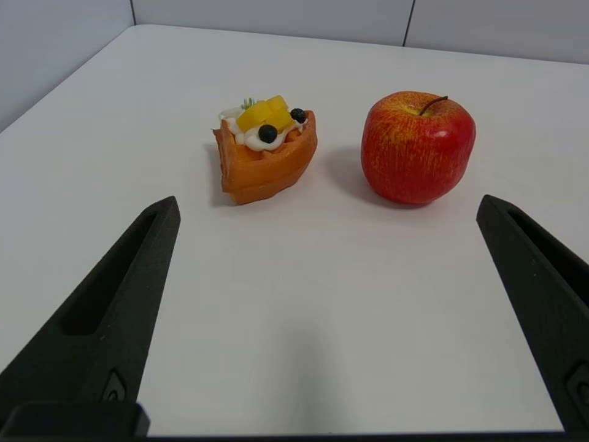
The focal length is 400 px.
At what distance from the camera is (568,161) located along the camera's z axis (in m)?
0.362

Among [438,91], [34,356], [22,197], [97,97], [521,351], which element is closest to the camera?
[34,356]

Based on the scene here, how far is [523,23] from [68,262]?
2.147 ft

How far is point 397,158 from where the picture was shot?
26.2 cm

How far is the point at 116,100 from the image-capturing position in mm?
398

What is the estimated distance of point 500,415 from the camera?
0.179 meters

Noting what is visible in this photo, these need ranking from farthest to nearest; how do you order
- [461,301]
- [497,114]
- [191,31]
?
[191,31] → [497,114] → [461,301]

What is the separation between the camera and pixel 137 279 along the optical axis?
3.49 inches

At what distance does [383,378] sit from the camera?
19.0cm

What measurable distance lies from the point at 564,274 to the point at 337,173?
0.242m

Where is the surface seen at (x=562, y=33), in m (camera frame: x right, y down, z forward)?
(0.397, -0.278, 0.574)

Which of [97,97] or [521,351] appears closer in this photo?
[521,351]

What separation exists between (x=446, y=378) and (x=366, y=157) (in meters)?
0.156

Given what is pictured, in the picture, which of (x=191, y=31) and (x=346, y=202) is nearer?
(x=346, y=202)

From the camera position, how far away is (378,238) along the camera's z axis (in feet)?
0.875

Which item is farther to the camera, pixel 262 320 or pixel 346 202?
pixel 346 202

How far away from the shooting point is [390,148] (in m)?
0.262

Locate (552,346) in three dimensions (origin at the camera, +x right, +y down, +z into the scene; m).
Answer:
(0.057, 0.027, 0.084)

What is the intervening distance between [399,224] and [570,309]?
201 mm

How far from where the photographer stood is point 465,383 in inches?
7.48

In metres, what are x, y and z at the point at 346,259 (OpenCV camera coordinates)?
(0.033, 0.025, 0.250)

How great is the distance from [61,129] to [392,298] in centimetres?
31.2

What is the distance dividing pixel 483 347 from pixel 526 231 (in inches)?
5.11
